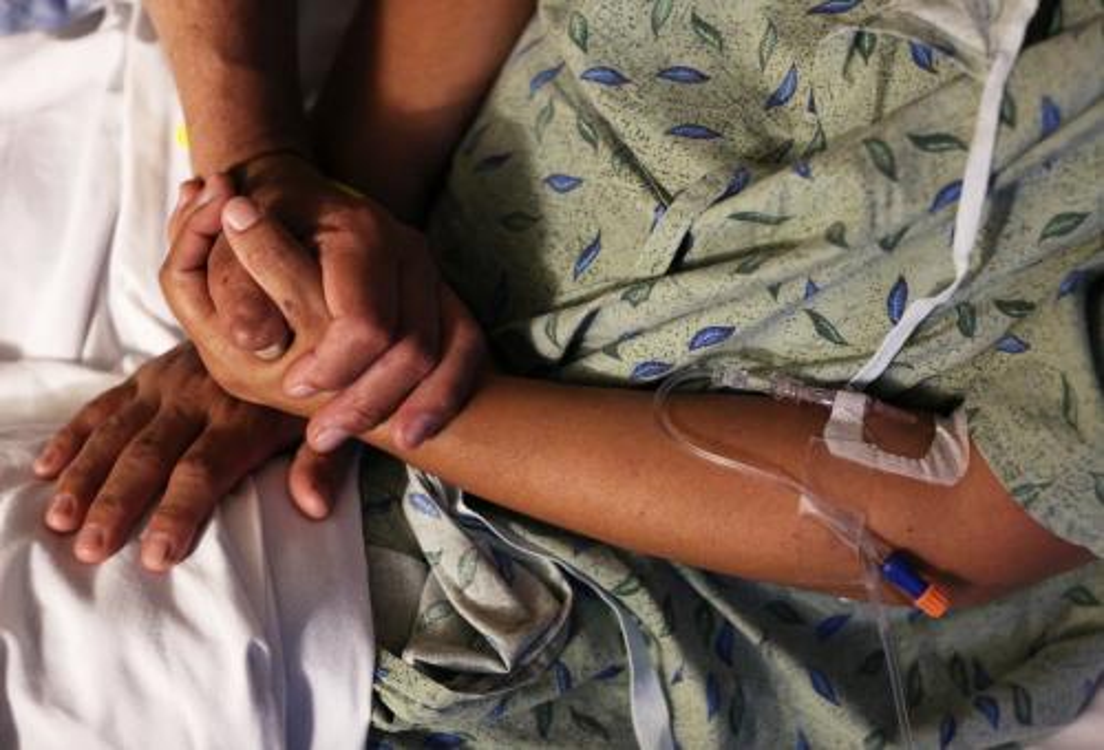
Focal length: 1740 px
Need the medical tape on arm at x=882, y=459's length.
2.5 inches.
